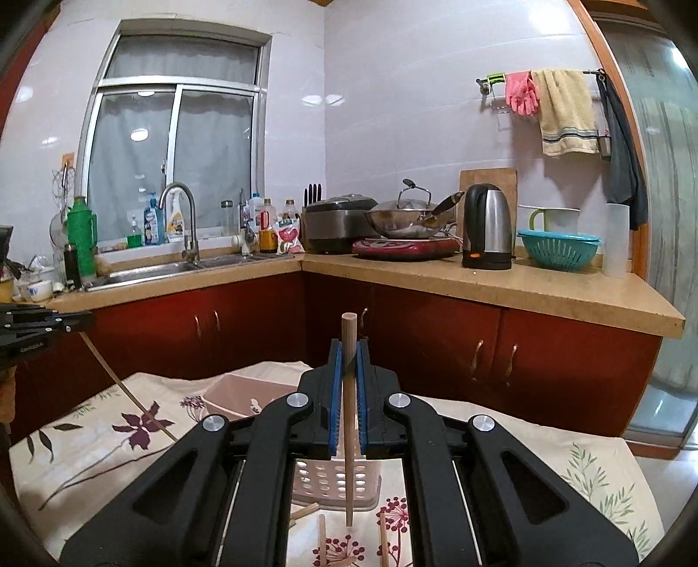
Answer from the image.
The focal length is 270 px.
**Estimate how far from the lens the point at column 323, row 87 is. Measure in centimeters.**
It's 156.5 cm away.

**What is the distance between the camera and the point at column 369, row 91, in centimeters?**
That's 129.9 cm.

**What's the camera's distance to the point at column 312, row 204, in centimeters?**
Approximately 109.7 cm.

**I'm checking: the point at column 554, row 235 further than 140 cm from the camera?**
No

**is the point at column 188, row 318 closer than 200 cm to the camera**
Yes

